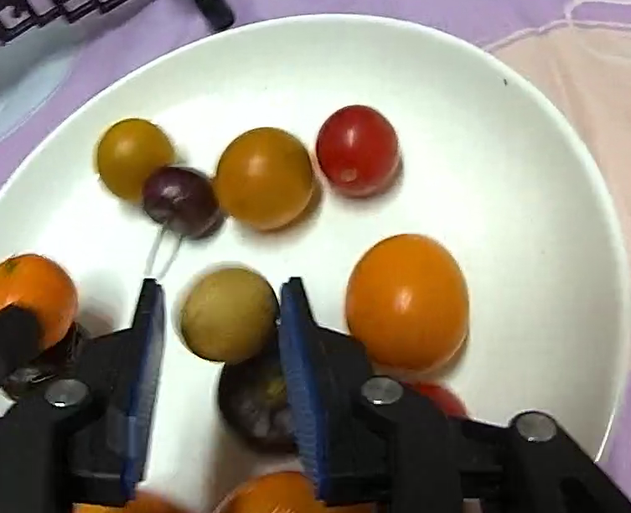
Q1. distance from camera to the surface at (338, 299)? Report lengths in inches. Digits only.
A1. 6.9

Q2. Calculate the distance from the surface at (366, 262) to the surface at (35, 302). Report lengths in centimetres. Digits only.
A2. 10.1

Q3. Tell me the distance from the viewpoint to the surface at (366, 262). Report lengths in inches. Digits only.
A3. 5.7

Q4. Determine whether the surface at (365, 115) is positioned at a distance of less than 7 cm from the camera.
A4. No.

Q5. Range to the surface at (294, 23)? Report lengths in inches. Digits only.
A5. 8.3

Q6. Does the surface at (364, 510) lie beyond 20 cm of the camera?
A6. No.

